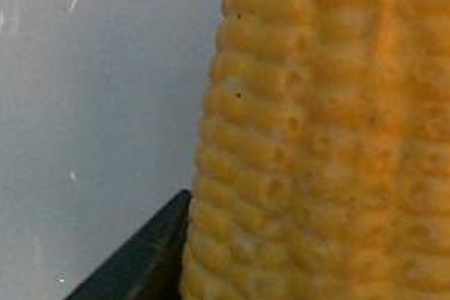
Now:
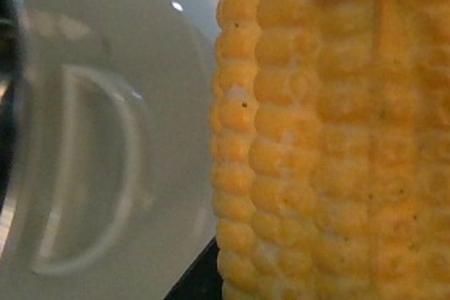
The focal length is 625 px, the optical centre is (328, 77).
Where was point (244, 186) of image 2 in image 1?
moved
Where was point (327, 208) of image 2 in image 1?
moved
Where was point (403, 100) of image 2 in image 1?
moved
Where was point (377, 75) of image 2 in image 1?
moved
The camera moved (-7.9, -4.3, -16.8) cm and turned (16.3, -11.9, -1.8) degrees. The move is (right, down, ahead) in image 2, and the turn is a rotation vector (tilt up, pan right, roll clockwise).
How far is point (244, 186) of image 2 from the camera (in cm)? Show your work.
In image 1: it moved, so can't triangulate
Depth by eye ≈ 6.7 cm
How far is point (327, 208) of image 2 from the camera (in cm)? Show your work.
In image 1: it moved, so can't triangulate
Depth by eye ≈ 6.2 cm
